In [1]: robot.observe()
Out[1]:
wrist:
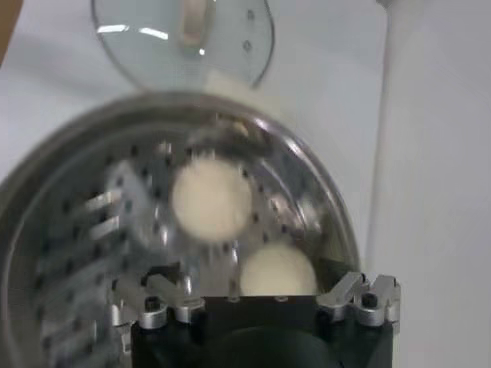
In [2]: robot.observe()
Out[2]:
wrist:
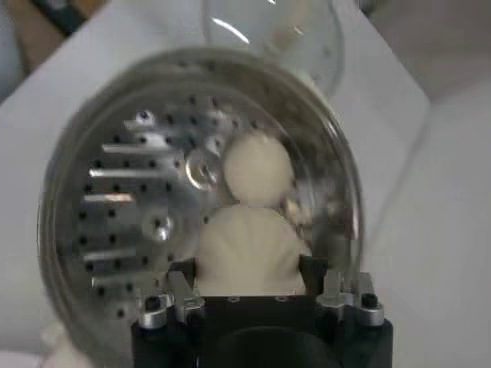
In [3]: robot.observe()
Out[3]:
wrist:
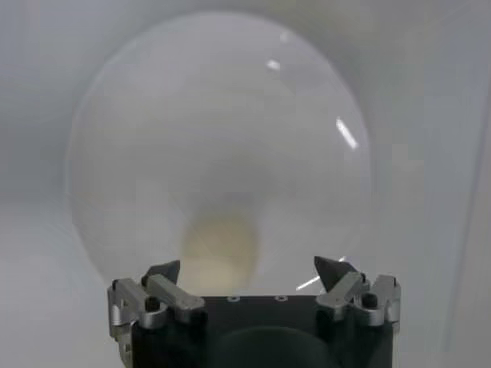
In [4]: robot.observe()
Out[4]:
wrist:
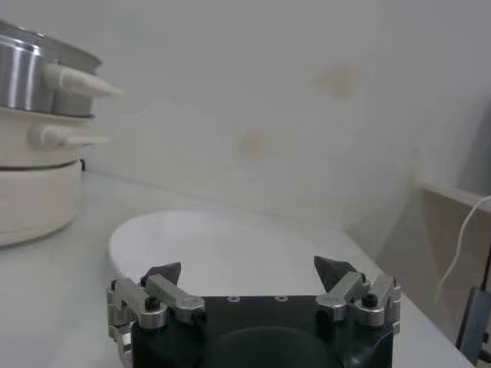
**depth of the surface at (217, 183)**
0.745m

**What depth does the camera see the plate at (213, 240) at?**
0.500m

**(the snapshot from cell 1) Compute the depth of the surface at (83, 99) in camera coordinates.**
0.453m

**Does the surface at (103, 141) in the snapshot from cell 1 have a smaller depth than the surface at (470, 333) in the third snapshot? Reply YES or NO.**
YES

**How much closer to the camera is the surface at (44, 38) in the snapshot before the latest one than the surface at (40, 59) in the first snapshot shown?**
0.144m

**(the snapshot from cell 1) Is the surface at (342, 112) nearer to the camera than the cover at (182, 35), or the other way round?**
the cover at (182, 35)

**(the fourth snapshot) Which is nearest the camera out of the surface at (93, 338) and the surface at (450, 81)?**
the surface at (93, 338)

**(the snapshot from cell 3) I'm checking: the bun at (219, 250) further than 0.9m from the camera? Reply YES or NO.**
NO

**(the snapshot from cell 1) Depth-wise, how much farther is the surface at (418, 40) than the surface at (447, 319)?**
0.172m

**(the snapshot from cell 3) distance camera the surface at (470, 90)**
0.463m

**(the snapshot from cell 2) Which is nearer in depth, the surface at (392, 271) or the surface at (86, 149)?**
the surface at (86, 149)

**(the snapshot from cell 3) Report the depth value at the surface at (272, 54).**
0.344m

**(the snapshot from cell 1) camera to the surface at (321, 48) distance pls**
0.602m

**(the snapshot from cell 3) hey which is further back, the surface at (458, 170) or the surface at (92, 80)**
the surface at (458, 170)

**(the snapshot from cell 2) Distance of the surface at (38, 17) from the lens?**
1.062m

